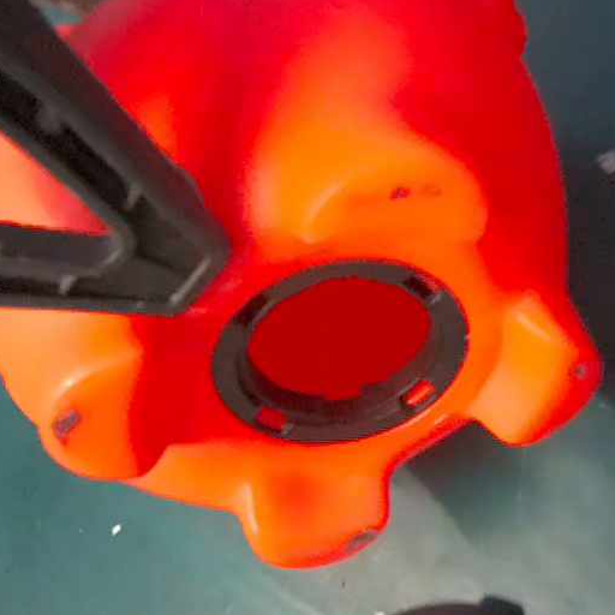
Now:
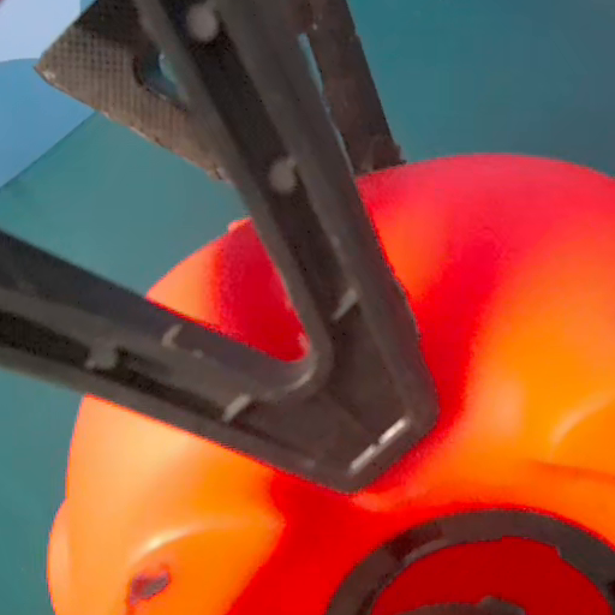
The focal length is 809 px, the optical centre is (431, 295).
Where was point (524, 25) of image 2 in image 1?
out of view
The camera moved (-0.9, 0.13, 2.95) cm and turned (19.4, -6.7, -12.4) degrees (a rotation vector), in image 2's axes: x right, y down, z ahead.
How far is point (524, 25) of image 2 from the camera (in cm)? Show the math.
Match in image 1: out of view, so can't triangulate
Depth by eye ≈ 34.9 cm
